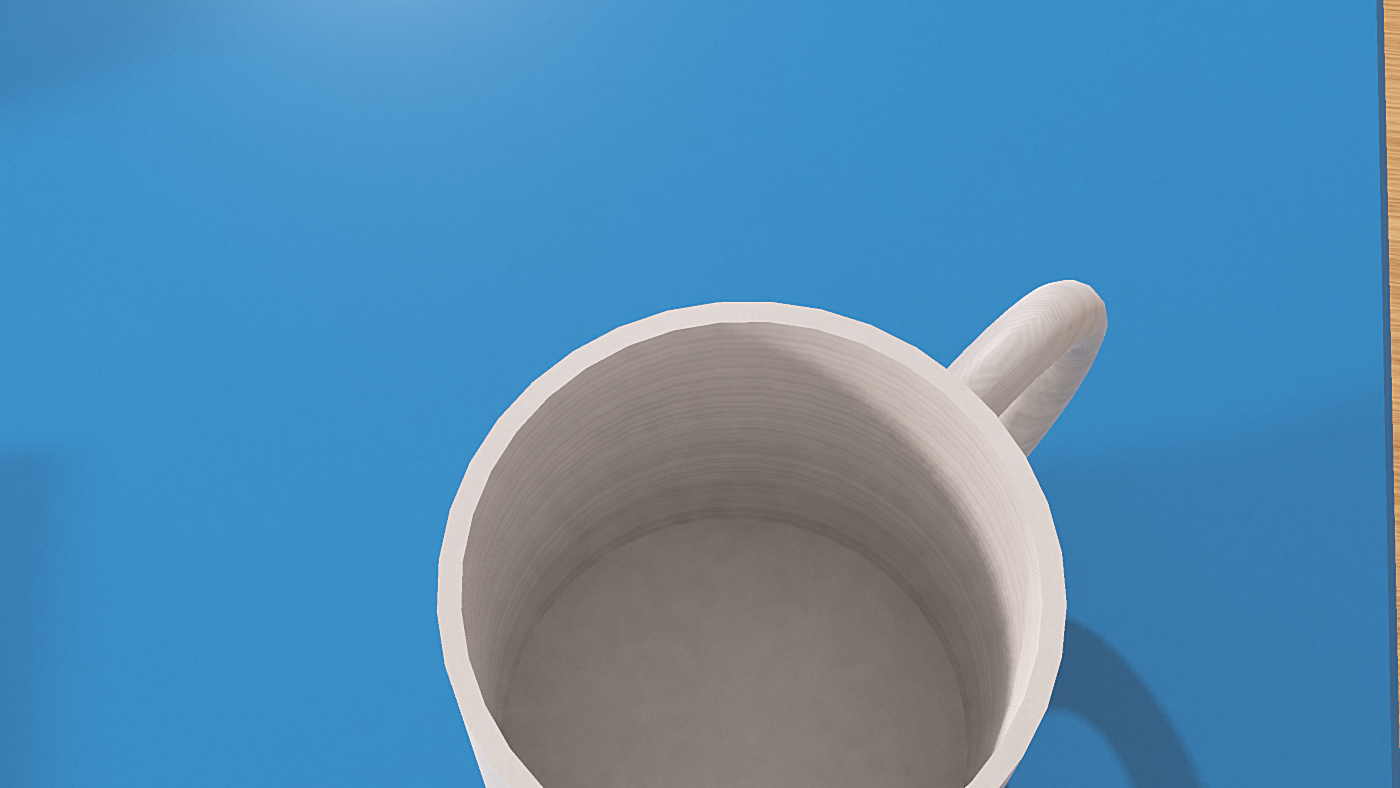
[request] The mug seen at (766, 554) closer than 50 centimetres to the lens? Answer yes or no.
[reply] Yes.
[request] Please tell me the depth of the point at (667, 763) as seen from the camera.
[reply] 32.8 centimetres.
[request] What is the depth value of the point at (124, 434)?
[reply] 35.4 centimetres.
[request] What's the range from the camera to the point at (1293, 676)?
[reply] 33.9 centimetres.
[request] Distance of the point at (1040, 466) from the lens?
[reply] 35.4 centimetres.
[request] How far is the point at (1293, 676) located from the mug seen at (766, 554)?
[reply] 8.7 centimetres.
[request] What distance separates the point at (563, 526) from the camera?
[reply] 31.6 centimetres.
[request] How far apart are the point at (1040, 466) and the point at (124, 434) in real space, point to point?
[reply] 15.4 centimetres.
